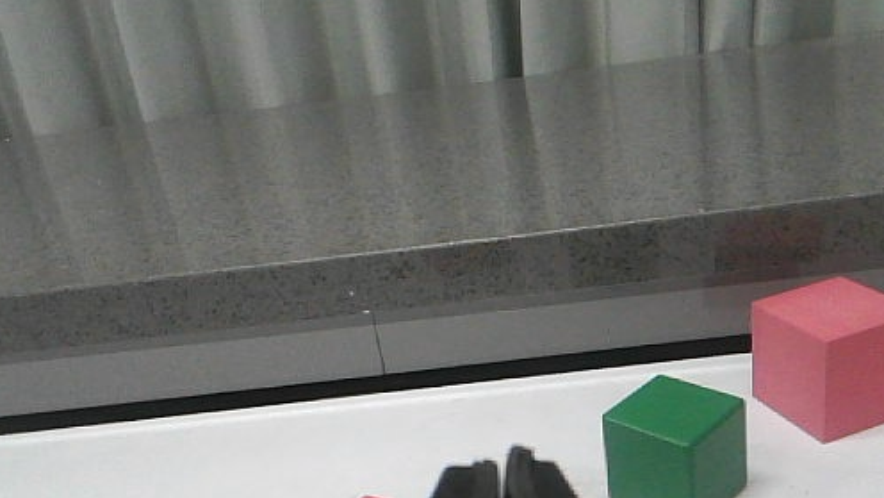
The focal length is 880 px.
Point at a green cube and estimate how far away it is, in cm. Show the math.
Position in the image: (678, 432)
Edges: (602, 430), (745, 474)
Span in pixels = sqrt((745 - 602)^2 + (474 - 430)^2) = 150 px
Physical span: about 7.2 cm
Depth = focal length * physical span / span in pixels = 880 * 7.2 / 150 = 42.2 cm
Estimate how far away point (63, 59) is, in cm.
106.3
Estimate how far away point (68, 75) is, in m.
1.072
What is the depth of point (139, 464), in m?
0.521
